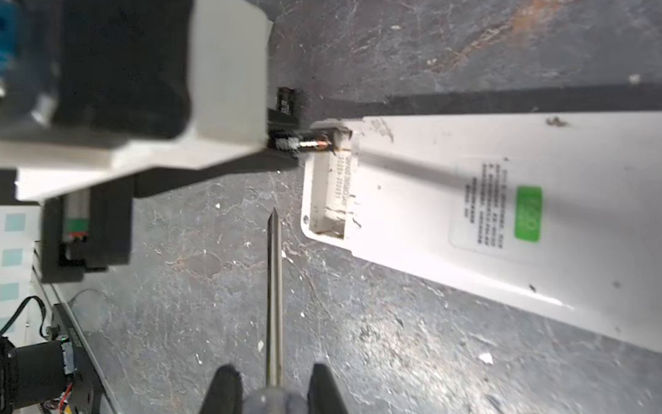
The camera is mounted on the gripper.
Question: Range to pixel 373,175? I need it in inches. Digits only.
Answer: 6.7

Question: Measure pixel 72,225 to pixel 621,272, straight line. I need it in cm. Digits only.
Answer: 15.7

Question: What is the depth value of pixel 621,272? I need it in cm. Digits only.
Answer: 12.0

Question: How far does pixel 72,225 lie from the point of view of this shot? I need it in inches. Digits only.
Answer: 4.9

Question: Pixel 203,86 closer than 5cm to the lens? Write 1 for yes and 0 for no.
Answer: 0

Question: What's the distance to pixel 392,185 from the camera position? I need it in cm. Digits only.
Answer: 16.5

